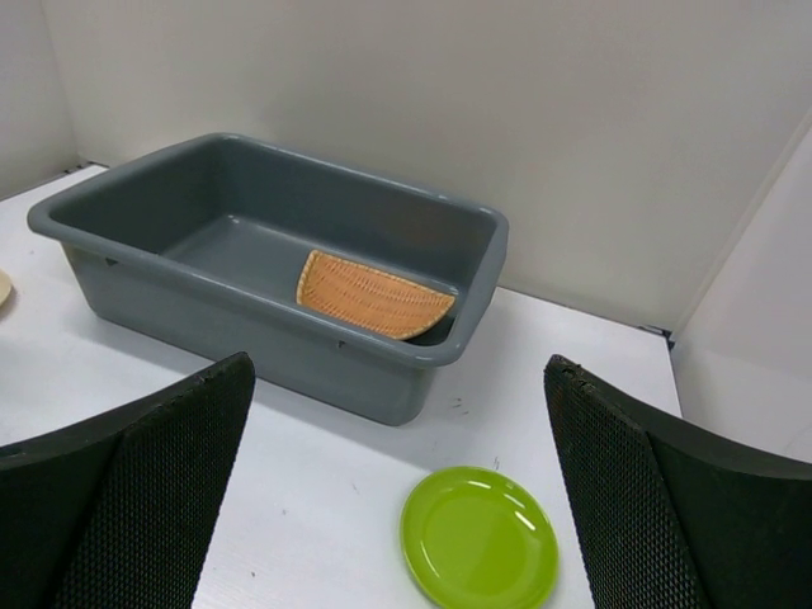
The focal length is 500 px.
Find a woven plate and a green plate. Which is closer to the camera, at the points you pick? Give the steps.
Woven plate: pixel (359, 294), depth ≈ 71.9 cm
Green plate: pixel (477, 539), depth ≈ 47.3 cm
Depths: 47.3 < 71.9
Closer: green plate
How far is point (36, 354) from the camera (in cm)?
56.7
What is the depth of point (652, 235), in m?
0.738
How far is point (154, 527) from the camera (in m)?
0.094
